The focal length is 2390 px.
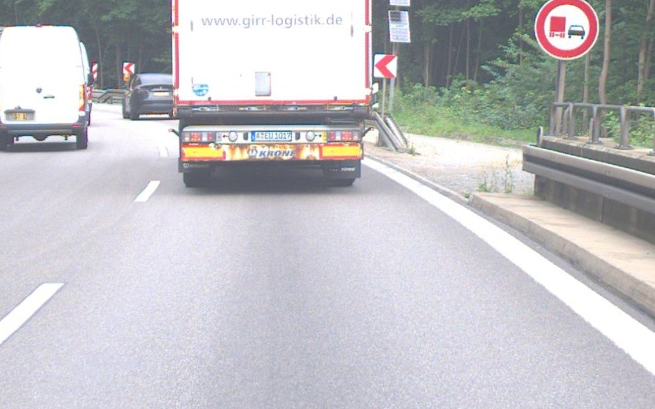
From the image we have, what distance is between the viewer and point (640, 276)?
1634 centimetres

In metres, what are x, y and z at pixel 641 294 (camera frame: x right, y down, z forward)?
(2.12, 0.60, 16.10)

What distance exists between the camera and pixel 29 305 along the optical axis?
1601cm

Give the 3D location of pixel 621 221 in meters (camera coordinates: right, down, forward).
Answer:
(2.76, 0.15, 22.46)

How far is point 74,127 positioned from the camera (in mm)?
49296

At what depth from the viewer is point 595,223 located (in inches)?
875

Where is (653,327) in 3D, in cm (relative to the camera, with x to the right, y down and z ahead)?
(196, 74, 1437)

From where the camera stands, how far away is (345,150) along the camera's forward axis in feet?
98.7

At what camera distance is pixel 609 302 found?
1603 cm

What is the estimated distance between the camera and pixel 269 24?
2966 cm

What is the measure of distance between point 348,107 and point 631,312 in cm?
1453

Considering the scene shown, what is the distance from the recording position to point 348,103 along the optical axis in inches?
1173

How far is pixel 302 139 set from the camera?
30.2 meters
